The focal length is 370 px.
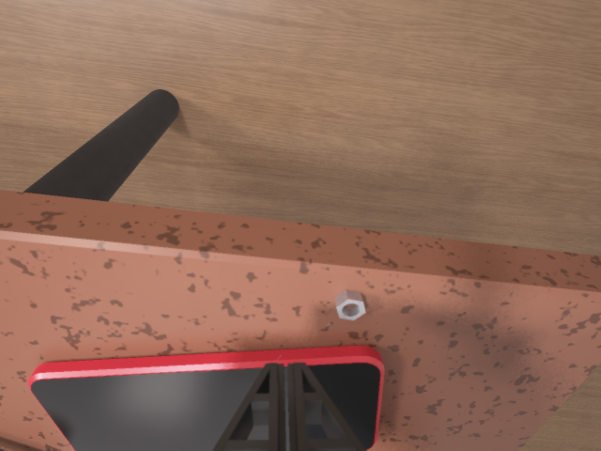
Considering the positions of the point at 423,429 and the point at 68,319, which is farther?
the point at 423,429

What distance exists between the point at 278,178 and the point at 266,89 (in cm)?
25.9

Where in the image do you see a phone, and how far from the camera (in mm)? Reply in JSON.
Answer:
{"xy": [195, 396], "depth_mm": 153}

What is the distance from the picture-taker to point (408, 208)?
117.9 centimetres

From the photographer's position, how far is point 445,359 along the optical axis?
159mm

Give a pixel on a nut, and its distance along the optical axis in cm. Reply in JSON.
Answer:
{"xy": [351, 309], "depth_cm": 13.8}

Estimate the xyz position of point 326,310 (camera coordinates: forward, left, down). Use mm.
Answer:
(140, -9, 32)

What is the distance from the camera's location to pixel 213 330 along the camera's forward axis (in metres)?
0.144

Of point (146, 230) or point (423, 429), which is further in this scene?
point (423, 429)

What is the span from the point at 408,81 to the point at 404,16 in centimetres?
15.1

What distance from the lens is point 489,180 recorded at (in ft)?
3.747

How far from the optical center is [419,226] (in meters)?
1.219

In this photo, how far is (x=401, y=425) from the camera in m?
0.185

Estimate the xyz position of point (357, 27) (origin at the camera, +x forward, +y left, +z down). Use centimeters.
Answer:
(89.8, -13.5, -47.7)

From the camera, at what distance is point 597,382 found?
1713 mm

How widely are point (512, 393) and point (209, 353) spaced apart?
0.450 ft

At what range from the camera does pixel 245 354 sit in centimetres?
14.8

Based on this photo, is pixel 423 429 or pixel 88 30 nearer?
pixel 423 429

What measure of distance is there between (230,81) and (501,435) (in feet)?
3.071
